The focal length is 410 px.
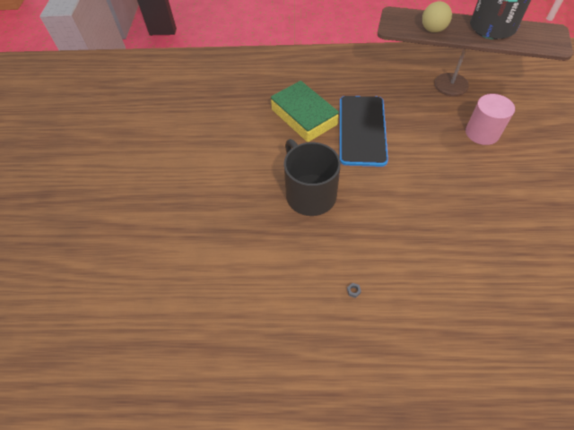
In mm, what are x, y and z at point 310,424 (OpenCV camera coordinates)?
(27, 235, 457)

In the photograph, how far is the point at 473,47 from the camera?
0.64 m

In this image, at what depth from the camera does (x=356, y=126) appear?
0.69 metres

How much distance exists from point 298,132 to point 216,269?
0.28 metres

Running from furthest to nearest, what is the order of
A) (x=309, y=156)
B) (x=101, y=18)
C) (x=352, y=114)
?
1. (x=101, y=18)
2. (x=352, y=114)
3. (x=309, y=156)

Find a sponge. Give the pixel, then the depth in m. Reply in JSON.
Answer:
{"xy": [304, 110], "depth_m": 0.687}

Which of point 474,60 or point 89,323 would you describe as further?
point 474,60

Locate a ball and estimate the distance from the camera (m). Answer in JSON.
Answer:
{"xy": [437, 16], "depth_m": 0.624}

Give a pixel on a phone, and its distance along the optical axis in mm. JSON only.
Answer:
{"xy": [362, 132], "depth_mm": 686}

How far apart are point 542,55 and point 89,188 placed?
735 mm

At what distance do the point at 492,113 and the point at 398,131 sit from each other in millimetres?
144

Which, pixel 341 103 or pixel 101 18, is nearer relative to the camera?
pixel 341 103

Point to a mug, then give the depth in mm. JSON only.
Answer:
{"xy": [311, 170], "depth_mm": 637}

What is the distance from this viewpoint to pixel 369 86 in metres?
0.76

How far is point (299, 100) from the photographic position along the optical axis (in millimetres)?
701

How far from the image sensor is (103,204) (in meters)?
0.63

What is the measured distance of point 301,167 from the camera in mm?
627

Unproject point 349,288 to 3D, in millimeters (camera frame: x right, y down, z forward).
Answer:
(82, 97, 534)

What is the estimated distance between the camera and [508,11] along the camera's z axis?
0.60 metres

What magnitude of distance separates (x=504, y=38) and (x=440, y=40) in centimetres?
9.9

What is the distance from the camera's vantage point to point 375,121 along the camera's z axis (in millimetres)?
699
